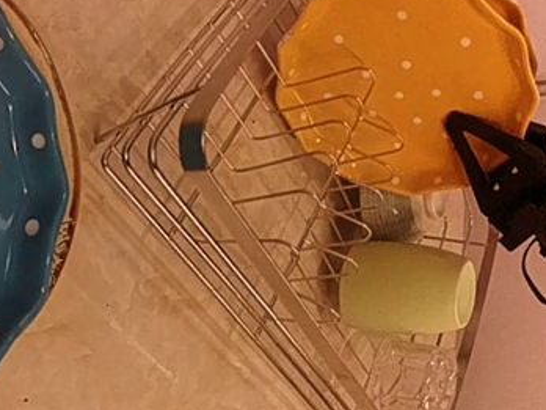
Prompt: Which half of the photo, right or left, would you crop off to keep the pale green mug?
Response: left

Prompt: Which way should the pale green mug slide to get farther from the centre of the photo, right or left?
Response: right

